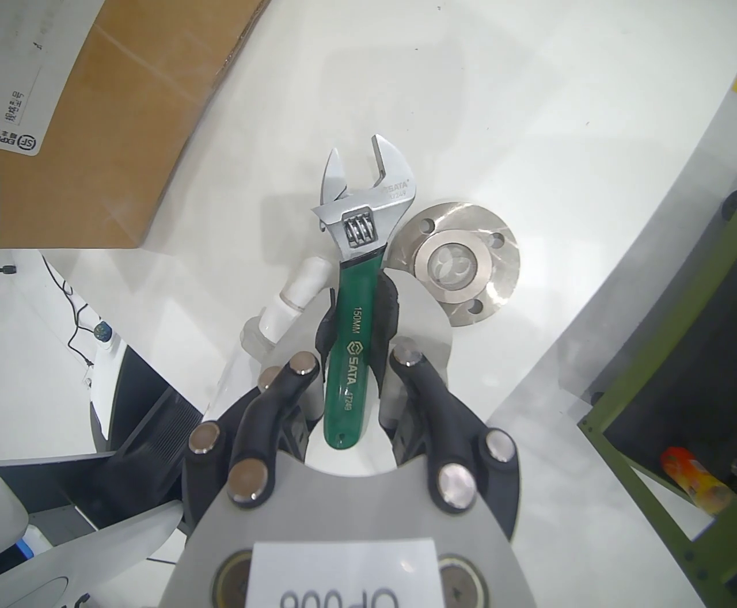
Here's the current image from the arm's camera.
Q: Please identify which of point 648,428 and point 224,95 is nearest the camera.
A: point 224,95
Q: Along the viewing direction, how far away is point 458,57?
A: 117mm
Q: how much behind point 72,529 is point 54,308
A: 764mm
Q: Distance of point 263,247 from the lens?
A: 162mm
Q: Compute the norm of the vector from point 458,57 to point 54,308.
A: 1896mm
Q: From where this photo was taken, how far away is point 500,423?
A: 724mm
Q: How far do you reckon point 500,423 is from point 263,247?
A: 805mm
